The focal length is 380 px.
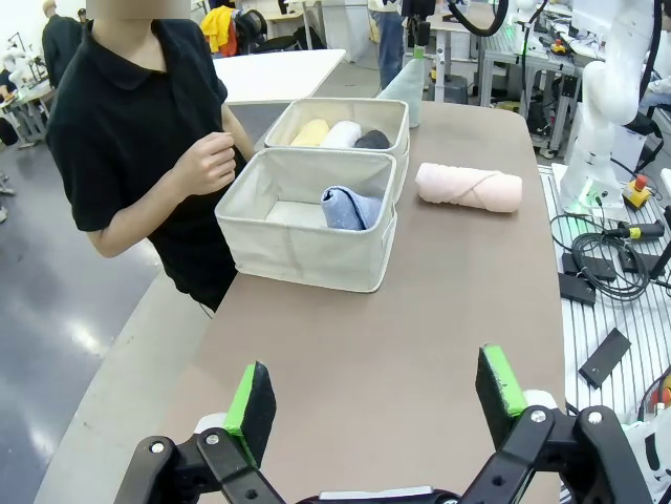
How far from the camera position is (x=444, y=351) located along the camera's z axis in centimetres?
55.6

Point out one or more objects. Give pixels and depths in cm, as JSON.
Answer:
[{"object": "dark grey roll", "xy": [372, 139], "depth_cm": 84.7}]

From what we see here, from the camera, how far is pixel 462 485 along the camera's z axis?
1.366 ft

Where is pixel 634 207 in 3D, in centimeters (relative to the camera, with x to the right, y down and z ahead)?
(92.4, -15.0, 89.4)

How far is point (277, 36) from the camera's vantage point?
3.737 meters

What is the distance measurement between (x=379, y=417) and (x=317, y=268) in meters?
0.261

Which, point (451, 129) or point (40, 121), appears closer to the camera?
point (451, 129)

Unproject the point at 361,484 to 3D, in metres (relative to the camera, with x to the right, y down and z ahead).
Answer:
(0.037, 0.299, 0.437)

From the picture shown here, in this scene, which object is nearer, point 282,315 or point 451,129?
point 282,315

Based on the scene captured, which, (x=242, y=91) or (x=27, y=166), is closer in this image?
(x=242, y=91)

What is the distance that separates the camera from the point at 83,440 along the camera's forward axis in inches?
51.31

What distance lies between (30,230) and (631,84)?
12.273 ft

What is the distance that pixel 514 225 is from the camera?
0.717m

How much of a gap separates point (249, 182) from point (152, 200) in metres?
0.201

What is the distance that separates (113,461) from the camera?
1245mm

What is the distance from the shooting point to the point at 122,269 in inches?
79.99

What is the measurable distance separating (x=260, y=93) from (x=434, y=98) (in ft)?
4.828

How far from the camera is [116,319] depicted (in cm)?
177.3
